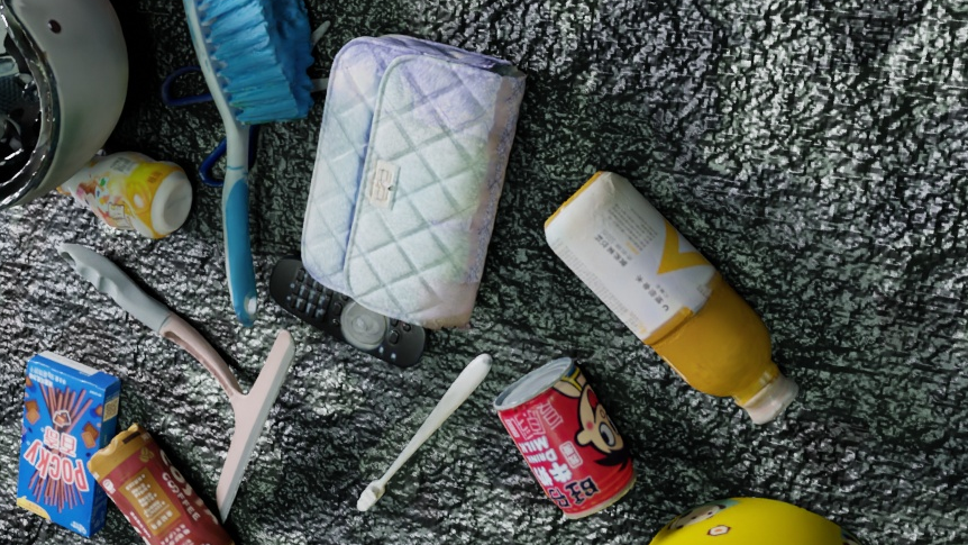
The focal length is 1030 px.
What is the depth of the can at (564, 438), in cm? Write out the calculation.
Edge pixels: (529, 372), (608, 506)
Actual span ≈ 11.0 cm
Span in pixels = √((608 − 529)² + (506 − 372)²) = 156 px
Distance = focal length × actual span / span in pixels = 1030 × 11.0 / 156 = 72.6 cm
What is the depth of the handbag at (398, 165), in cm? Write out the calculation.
Edge pixels: (436, 42), (375, 311)
Actual span ≈ 19.4 cm
Span in pixels = √((436 − 375)² + (311 − 42)²) = 276 px
Distance = focal length × actual span / span in pixels = 1030 × 19.4 / 276 = 72.4 cm
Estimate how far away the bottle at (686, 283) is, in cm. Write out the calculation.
Edge pixels: (571, 196), (785, 409)
Actual span ≈ 19.8 cm
Span in pixels = √((785 − 571)² + (409 − 196)²) = 302 px
Distance = focal length × actual span / span in pixels = 1030 × 19.8 / 302 = 67.5 cm
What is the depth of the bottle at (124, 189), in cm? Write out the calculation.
Edge pixels: (63, 183), (187, 218)
Actual span ≈ 10.4 cm
Span in pixels = √((187 − 63)² + (218 − 183)²) = 129 px
Distance = focal length × actual span / span in pixels = 1030 × 10.4 / 129 = 83.0 cm
